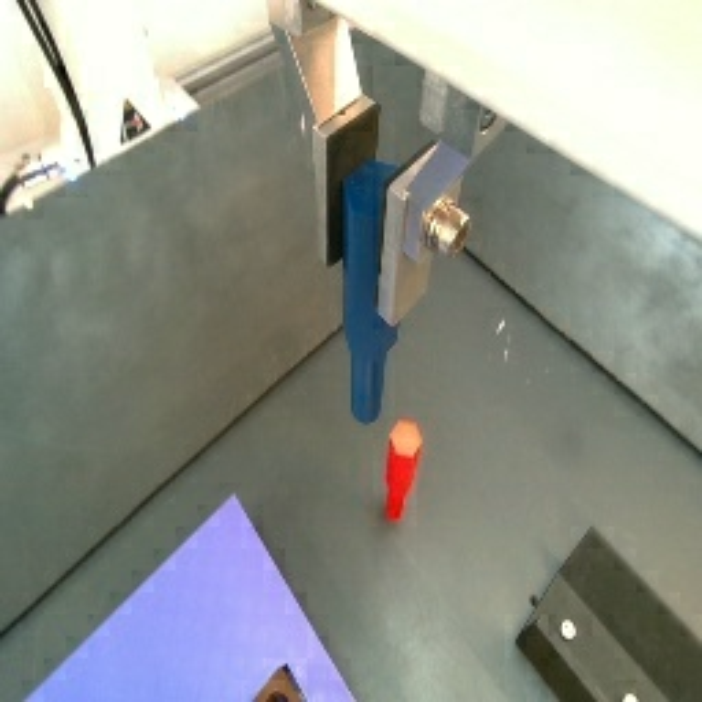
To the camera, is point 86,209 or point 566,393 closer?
point 86,209

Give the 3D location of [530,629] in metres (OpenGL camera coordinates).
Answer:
(0.136, -0.149, -0.307)

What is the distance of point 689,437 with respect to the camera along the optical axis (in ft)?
1.332

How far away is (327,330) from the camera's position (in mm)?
470

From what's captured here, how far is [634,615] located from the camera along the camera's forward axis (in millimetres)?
321

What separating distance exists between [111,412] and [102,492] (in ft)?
0.170

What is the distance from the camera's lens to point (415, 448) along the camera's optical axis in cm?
30.2

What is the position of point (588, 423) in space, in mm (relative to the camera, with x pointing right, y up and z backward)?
(245, -52, -425)

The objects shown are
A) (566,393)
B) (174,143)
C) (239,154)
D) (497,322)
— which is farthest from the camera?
(497,322)

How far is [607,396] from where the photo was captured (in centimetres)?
44.0

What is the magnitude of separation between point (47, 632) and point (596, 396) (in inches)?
20.67

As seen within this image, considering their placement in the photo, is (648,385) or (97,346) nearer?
(97,346)

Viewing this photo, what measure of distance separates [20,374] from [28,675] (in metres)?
0.174

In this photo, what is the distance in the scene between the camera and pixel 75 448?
35.4 centimetres

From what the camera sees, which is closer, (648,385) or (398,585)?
(398,585)

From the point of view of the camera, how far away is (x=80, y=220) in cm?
35.0

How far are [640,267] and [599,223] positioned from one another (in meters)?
0.050

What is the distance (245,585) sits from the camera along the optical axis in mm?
304

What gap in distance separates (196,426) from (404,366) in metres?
0.215

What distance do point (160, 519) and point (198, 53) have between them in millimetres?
698

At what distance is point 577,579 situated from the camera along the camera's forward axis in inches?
13.50

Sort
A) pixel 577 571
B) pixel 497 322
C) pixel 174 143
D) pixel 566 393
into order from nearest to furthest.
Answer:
1. pixel 577 571
2. pixel 174 143
3. pixel 566 393
4. pixel 497 322

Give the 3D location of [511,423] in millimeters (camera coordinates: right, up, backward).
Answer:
(167, -52, -425)
